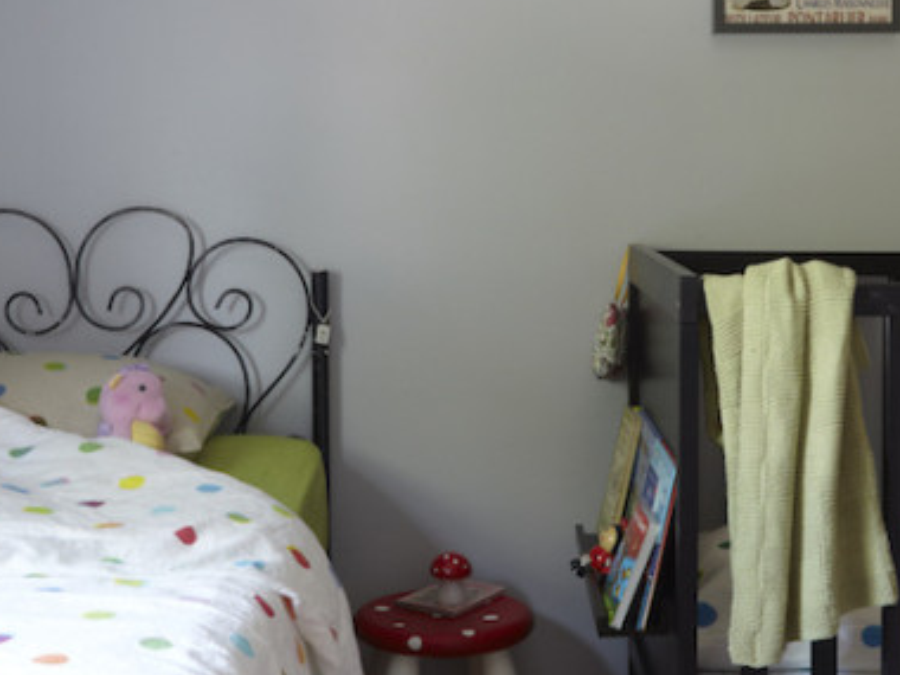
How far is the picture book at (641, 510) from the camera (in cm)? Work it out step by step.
Edge pixels: (660, 433), (615, 632)
True size ≈ 28.7 cm
Size in pixels = √((660 − 615)² + (632 − 433)²) = 204 px
Focal length ≈ 1630 px
Depth = focal length × true size / size in pixels = 1630 × 28.7 / 204 = 229.3 cm
